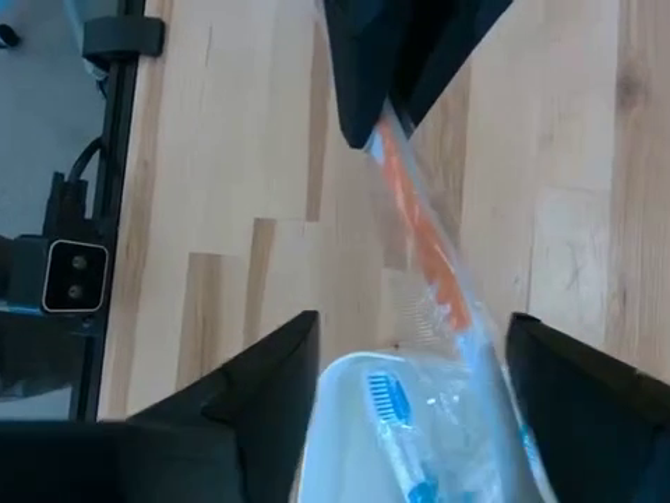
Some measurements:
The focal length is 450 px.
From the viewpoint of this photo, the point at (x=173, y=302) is 12.3 inches away.
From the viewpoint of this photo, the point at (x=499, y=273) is 10.5 inches away.
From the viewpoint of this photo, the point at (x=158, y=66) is 13.0 inches away.
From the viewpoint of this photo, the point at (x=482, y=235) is 10.7 inches away.
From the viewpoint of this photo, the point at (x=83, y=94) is 53.1 inches away.
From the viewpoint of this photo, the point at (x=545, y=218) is 10.4 inches away.
